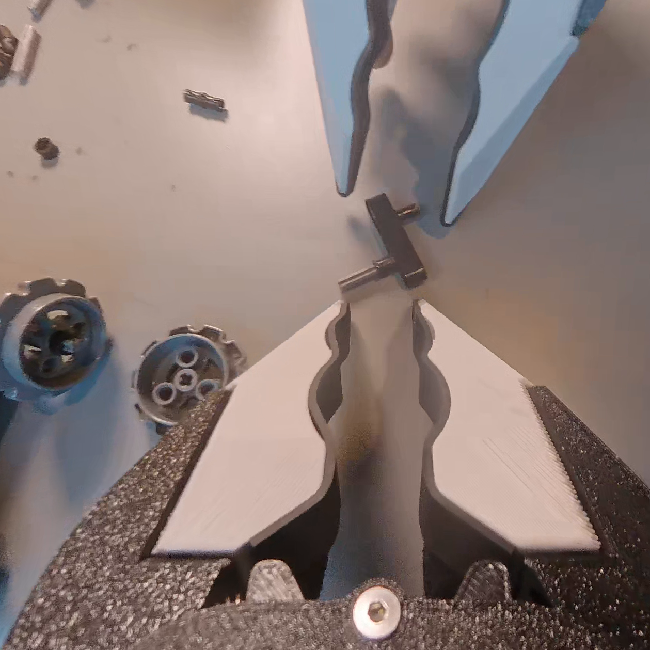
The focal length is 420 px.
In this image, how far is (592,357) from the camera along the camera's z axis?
140 millimetres

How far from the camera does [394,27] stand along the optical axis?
0.19 m

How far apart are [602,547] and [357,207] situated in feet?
0.47

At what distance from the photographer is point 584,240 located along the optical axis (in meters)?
0.15

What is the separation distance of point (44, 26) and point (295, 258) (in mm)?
159

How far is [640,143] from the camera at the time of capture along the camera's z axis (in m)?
0.16

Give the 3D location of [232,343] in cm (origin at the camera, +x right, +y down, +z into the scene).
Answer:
(-3.1, 0.7, 15.2)

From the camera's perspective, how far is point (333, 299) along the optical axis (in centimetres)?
16.1

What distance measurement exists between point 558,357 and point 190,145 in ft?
0.56

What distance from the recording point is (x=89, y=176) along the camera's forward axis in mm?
189

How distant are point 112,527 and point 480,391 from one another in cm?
7.3

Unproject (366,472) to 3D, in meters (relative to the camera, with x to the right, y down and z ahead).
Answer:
(0.015, 0.052, 0.141)

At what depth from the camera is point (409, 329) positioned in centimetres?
15.3

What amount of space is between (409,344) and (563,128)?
115 millimetres

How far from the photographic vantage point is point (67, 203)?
0.614 feet

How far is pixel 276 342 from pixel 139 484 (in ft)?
0.28

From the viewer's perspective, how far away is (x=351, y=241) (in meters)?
0.17

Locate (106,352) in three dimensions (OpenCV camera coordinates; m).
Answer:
(-0.078, 0.011, 0.167)
